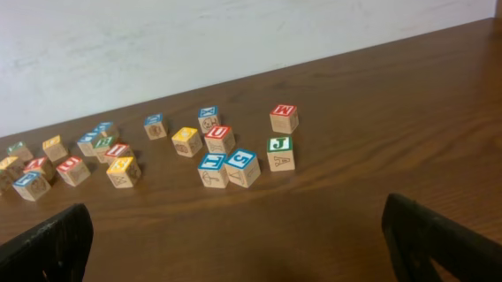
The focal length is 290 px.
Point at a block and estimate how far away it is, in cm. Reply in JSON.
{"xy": [242, 163], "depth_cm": 33.5}
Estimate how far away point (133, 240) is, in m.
0.316
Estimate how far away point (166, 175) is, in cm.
39.9
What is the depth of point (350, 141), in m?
0.368
